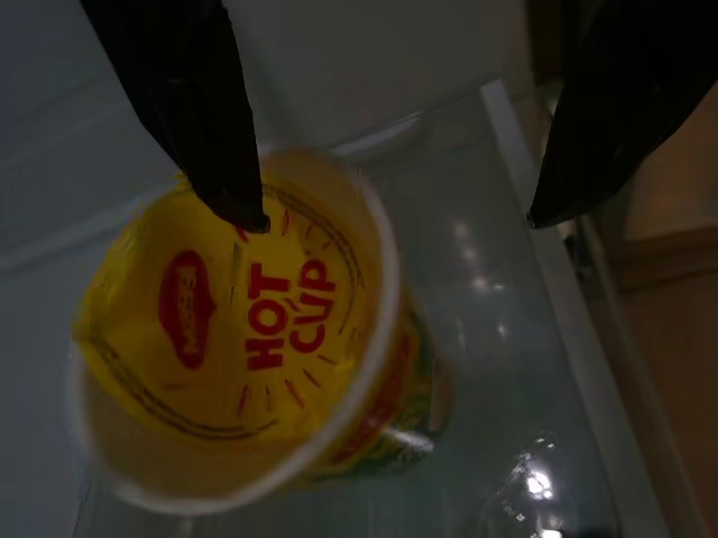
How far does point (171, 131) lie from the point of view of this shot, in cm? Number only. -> 7.3
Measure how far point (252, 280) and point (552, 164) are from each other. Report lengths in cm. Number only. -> 8.1
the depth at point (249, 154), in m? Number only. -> 0.094
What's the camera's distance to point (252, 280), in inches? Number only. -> 4.9
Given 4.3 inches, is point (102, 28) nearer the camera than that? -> yep
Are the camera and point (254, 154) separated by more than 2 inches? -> yep
